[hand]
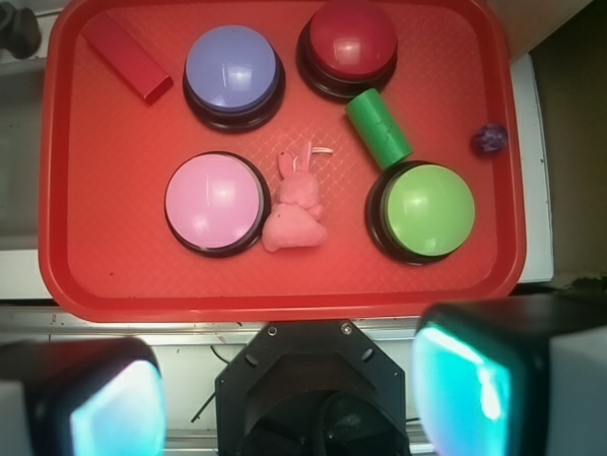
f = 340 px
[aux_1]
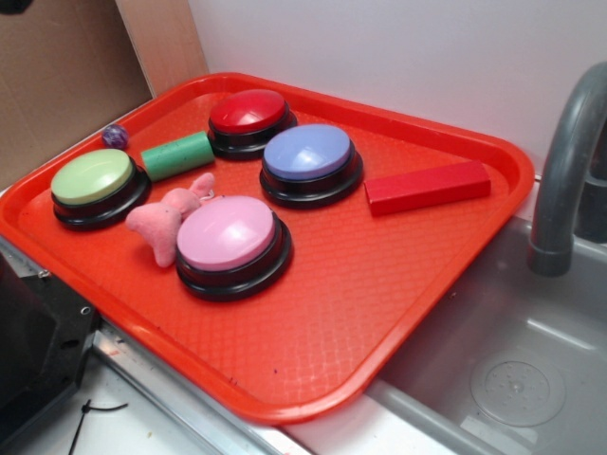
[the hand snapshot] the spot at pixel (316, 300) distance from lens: 276 millimetres
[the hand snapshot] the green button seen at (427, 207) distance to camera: 257 millimetres
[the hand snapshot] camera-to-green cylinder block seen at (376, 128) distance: 265 millimetres
